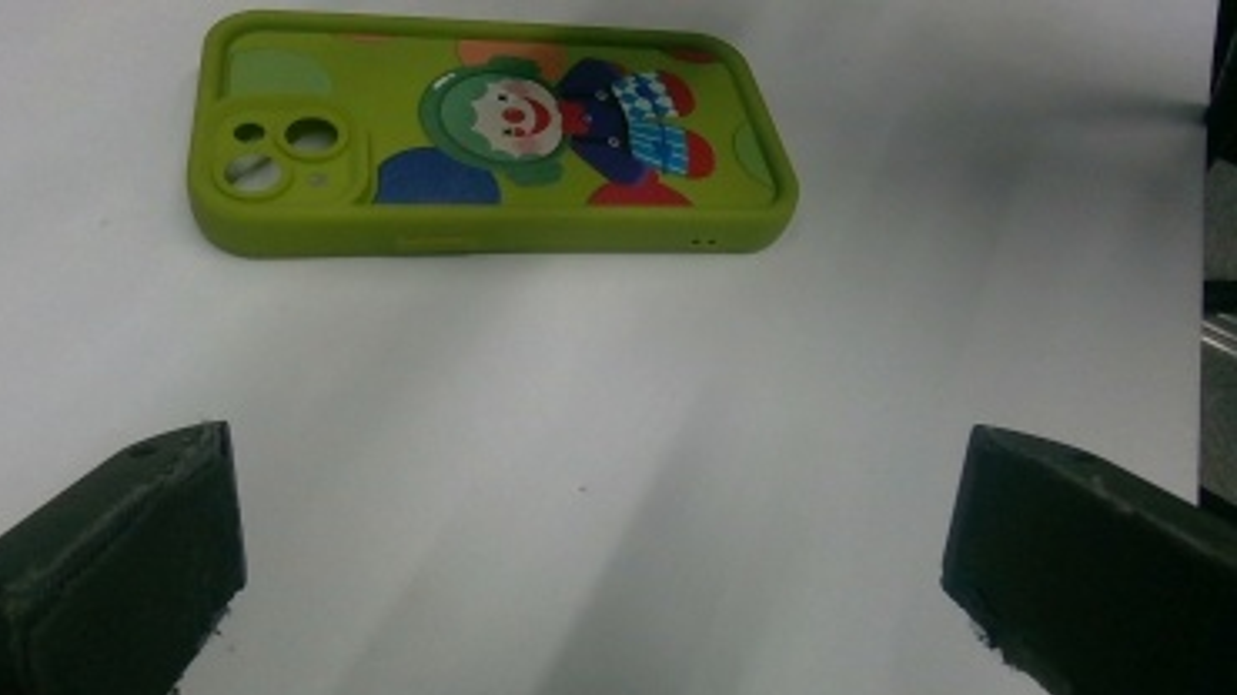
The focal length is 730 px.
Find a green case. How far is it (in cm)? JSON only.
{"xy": [406, 135], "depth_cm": 18.0}
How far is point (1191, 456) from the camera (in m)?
0.182
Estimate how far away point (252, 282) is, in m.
0.165
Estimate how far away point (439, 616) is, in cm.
13.5
